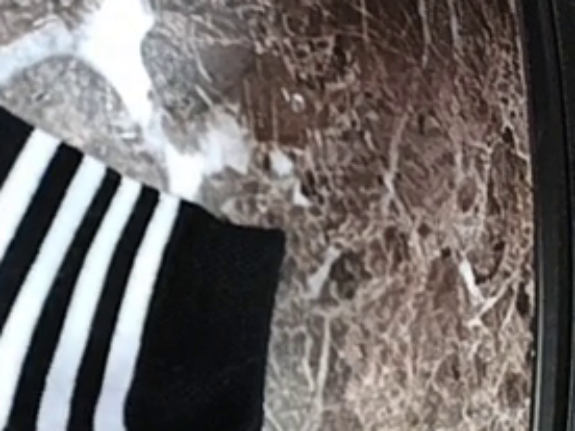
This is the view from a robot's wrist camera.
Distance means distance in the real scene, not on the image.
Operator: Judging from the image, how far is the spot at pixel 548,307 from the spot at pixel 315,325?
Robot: approximately 7.7 cm
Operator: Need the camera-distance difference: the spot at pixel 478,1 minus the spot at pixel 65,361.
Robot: approximately 6.9 cm
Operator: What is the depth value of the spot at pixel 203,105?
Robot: approximately 12.5 cm
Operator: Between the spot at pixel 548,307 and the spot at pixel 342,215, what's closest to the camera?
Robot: the spot at pixel 342,215
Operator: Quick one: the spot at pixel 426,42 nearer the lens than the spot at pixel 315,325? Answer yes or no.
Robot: no
